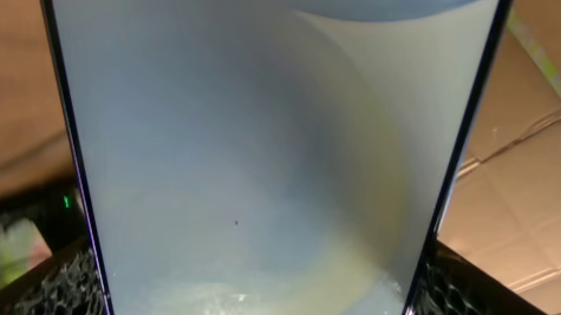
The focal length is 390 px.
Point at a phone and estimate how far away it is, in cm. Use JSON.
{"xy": [273, 31], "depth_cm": 6.4}
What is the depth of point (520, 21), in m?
0.787
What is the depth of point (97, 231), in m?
0.081
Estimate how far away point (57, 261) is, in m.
0.074
